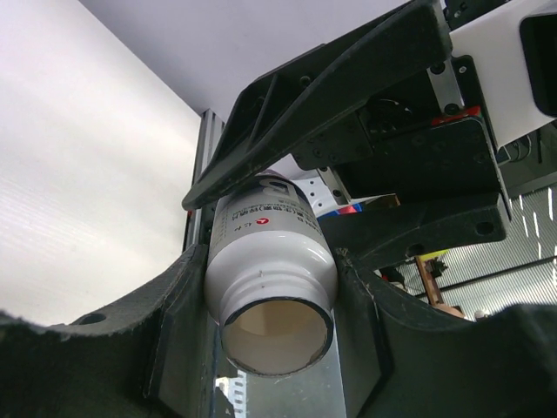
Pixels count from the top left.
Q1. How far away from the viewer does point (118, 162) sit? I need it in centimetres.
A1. approx. 45.3 centimetres

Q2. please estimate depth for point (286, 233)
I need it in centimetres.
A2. approx. 11.7 centimetres

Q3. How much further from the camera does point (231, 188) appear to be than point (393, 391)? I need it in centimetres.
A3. approx. 7.2 centimetres

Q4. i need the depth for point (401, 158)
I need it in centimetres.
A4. approx. 17.1 centimetres

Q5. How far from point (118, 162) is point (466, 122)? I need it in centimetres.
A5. approx. 42.6 centimetres

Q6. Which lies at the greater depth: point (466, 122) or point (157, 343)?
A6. point (466, 122)

